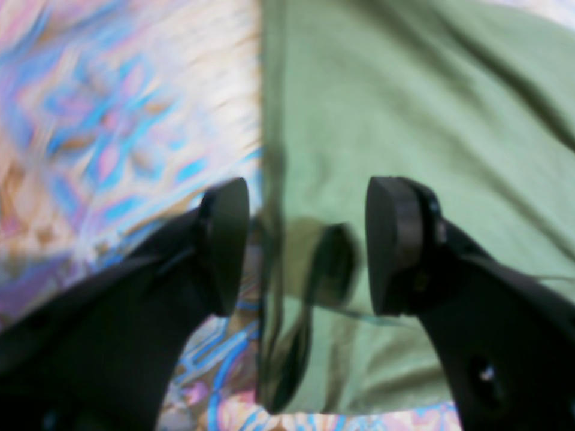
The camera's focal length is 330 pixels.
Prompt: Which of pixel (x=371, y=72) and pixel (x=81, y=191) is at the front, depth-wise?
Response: Pixel (x=81, y=191).

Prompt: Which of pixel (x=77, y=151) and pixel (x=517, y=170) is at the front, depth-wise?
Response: Pixel (x=77, y=151).

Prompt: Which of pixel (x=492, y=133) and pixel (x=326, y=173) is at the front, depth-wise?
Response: Pixel (x=326, y=173).

